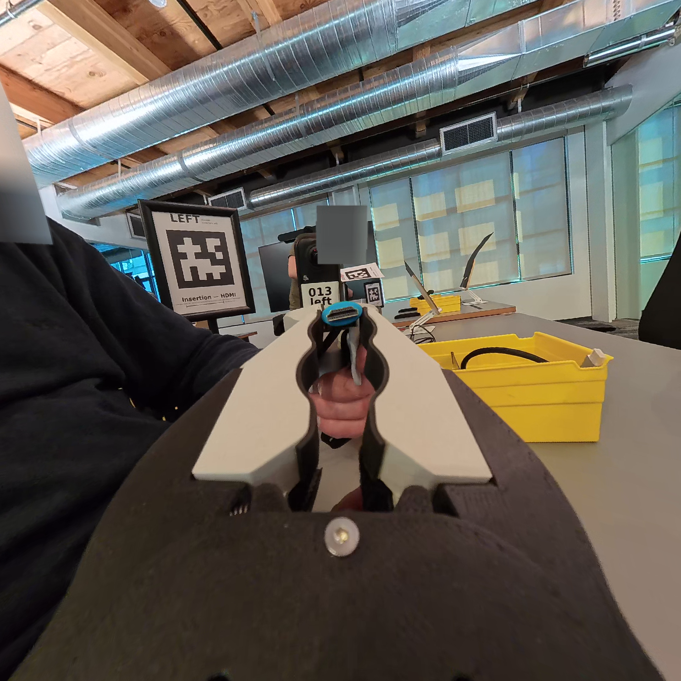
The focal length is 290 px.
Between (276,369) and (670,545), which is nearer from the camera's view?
(276,369)

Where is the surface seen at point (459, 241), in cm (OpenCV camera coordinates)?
(196.0, -163.2, 471.9)

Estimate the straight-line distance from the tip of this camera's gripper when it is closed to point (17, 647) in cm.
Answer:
31.0

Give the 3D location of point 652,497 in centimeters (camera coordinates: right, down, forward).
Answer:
(26.7, 13.4, 24.5)

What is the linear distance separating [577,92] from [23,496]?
5.938 m

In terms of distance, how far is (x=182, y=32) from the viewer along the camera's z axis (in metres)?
2.586

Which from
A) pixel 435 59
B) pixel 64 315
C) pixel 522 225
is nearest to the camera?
pixel 64 315

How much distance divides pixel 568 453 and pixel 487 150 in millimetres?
5353

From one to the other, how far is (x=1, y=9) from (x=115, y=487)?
12.834ft

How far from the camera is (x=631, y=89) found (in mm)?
3413

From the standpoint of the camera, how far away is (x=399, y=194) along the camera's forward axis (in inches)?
188.47

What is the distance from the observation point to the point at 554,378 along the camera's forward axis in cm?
32.2

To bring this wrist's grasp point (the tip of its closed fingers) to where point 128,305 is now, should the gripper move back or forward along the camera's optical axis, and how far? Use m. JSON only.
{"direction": "forward", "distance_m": 0.237}

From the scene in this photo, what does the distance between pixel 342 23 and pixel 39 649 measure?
3139 millimetres

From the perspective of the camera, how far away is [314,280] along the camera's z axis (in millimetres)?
294

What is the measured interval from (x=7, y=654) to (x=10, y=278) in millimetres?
297

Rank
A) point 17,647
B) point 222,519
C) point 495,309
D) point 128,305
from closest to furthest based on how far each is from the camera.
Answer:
point 222,519 < point 17,647 < point 128,305 < point 495,309

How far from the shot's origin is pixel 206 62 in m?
2.393

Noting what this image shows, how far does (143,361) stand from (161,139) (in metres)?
3.679

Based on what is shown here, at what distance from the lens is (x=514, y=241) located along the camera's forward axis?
14.925ft

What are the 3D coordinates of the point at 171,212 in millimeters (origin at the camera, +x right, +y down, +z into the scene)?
(-438, -333, 742)

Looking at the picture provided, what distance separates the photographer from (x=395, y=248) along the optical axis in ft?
16.265

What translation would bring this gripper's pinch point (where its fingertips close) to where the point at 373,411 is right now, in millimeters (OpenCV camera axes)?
(9, 34, -74)

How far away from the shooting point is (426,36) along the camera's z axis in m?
2.265

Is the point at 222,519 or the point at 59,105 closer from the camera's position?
the point at 222,519

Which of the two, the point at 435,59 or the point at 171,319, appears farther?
the point at 435,59

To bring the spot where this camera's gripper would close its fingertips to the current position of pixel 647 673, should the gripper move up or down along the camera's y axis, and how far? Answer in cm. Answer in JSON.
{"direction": "down", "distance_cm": 6.1}
